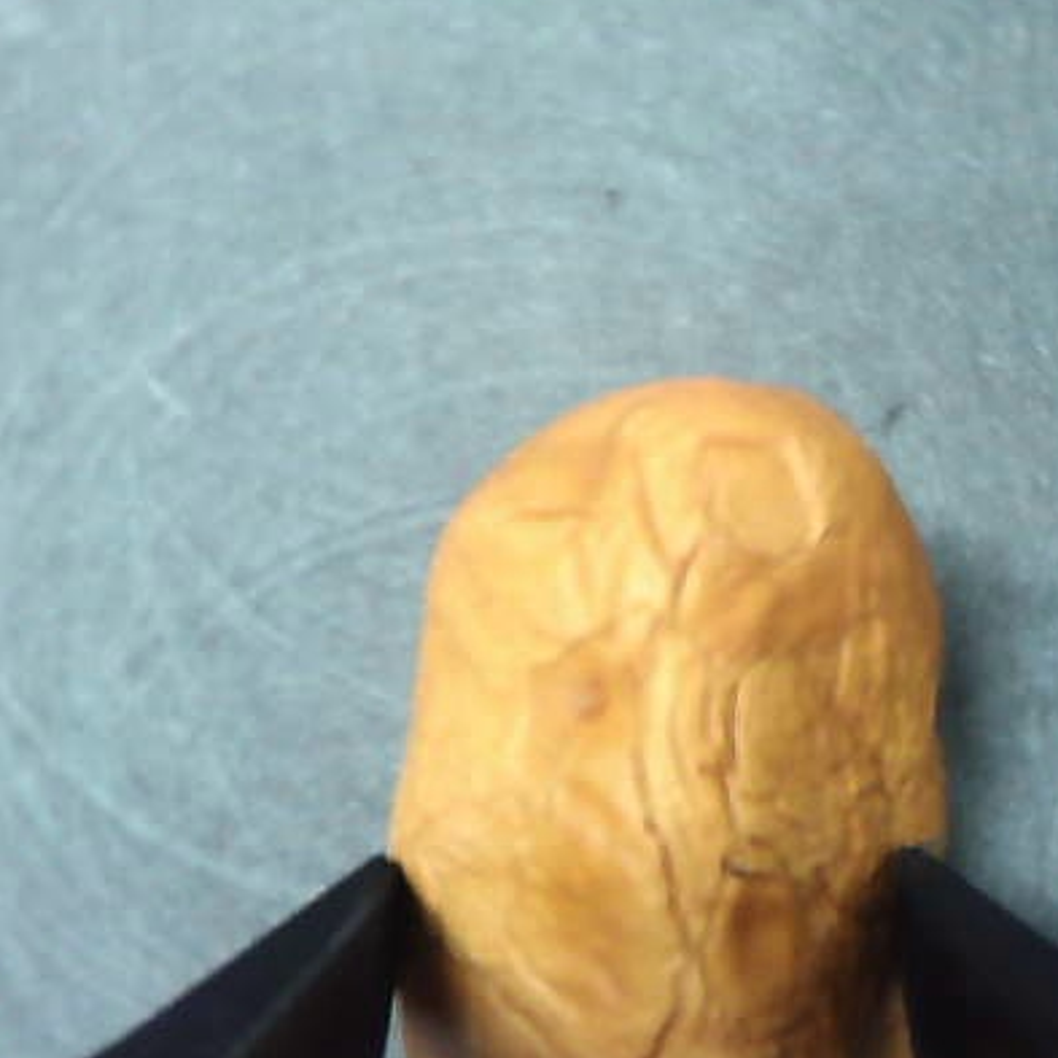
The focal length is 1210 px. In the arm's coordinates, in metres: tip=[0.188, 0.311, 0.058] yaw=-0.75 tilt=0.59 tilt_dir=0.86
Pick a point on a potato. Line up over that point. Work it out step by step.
Potato: pixel (671, 755)
Going straight down, the gripper lands at: (653, 896)
Offset right in the picture ≈ 0.002 m
Offset up in the picture ≈ 0.013 m
Picture right, in the arm's axes = (cos(yaw), sin(yaw)) = (cos(-0.75), sin(-0.75)) = (0.732, -0.682)
Picture up, in the arm's axes = (-sin(yaw), cos(yaw)) = (0.682, 0.732)
Move = offset right × picture right + offset up × picture up = 0.002 × (0.732, -0.682) + 0.013 × (0.682, 0.732) = (0.010, 0.008) m
Goal = tip + move = (0.188, 0.311) + (0.010, 0.008) = (0.198, 0.319) m
Length of the move = √(0.010² + 0.008²) = 0.013 m
Lined up to begin with (within 0.02 m)? 0.013 < 0.02, so yes
